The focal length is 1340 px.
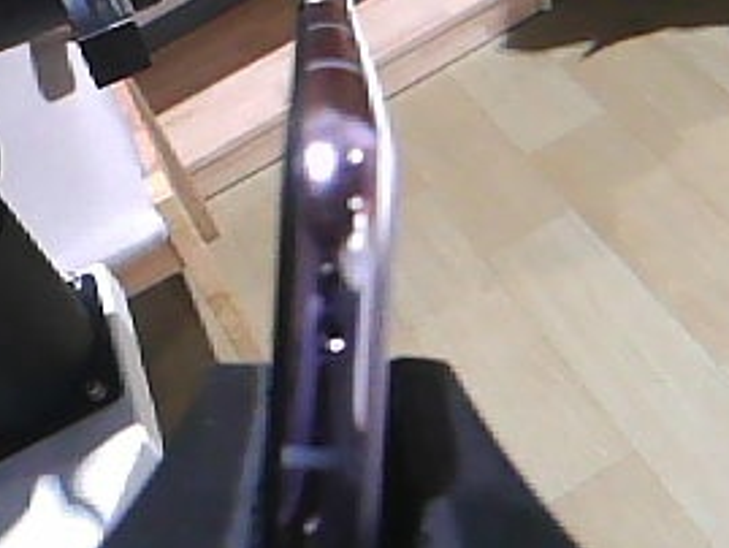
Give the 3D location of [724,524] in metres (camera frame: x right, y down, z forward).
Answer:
(0.345, 0.238, 1.334)

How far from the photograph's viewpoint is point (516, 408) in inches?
53.38

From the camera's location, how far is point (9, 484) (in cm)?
60.1

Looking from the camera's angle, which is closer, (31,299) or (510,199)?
(31,299)

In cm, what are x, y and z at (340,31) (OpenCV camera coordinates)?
(-0.2, -2.5, 13.6)

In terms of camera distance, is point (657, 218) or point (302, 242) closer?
point (302, 242)

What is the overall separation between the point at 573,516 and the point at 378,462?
1184 mm

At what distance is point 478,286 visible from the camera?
1.499 meters

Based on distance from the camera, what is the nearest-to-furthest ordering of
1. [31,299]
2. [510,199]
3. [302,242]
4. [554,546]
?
[554,546], [302,242], [31,299], [510,199]

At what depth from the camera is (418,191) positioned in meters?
1.651

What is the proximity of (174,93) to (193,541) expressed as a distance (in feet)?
5.989

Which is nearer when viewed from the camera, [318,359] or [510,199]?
[318,359]

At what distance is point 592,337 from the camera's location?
140.3cm

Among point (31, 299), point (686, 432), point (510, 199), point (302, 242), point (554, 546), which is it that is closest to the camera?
point (554, 546)

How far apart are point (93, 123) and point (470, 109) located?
669mm

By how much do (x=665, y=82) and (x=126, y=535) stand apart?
1727mm

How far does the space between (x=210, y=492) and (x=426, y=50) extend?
1.716m

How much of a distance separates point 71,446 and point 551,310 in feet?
2.946

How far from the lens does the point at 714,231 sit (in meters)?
1.564

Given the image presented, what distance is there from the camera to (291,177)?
0.381ft

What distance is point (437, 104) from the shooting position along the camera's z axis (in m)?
1.753

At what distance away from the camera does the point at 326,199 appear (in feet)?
0.375

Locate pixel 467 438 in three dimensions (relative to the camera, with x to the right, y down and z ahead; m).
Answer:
(0.008, 0.013, 0.110)
